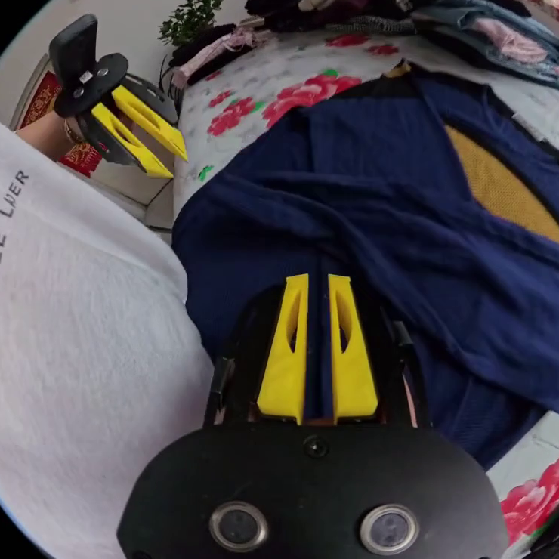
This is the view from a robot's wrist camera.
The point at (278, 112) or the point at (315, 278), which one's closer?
the point at (315, 278)
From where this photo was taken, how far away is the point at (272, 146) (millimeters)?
286 mm
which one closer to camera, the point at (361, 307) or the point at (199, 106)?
the point at (361, 307)
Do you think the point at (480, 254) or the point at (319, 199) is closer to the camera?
the point at (480, 254)
